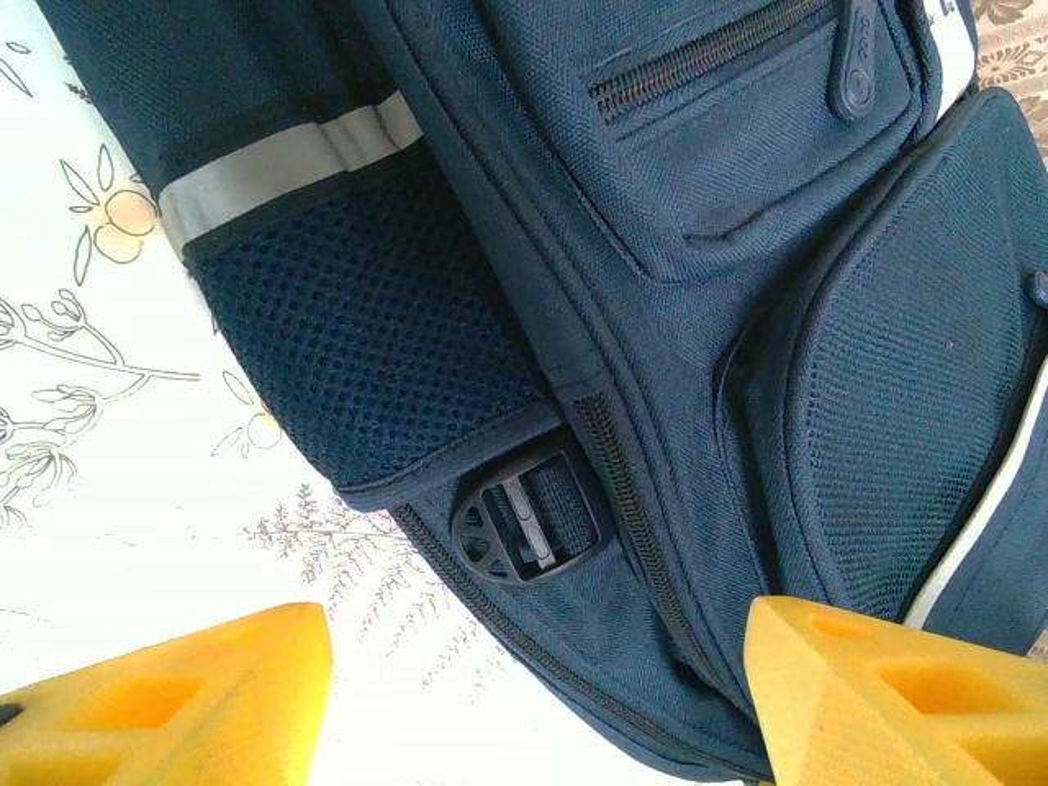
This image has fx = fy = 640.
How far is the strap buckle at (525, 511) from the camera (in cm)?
16.6
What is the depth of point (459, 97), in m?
0.116
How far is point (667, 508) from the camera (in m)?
0.151
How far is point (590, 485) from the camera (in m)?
0.163
